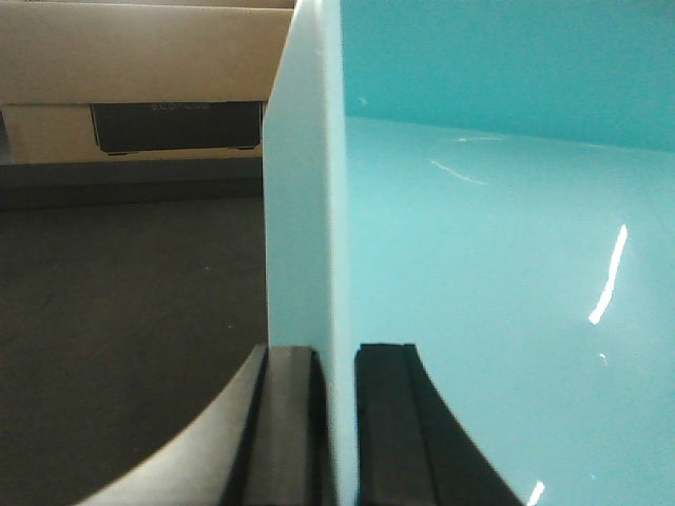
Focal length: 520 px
1. depth from camera for the cardboard box seen at (x=138, y=54)
(in millimetres) Answer in a sentence.
The cardboard box seen at (x=138, y=54) sits about 709 mm away.
2. Tell me: the surface at (x=294, y=252) or the blue bin seen at (x=506, y=265), which is nearer the camera? Answer in a sentence.
The surface at (x=294, y=252) sits closer.
3. What's the depth to the surface at (x=334, y=181)? (in millimetres) Tell me briefly.
105 mm.
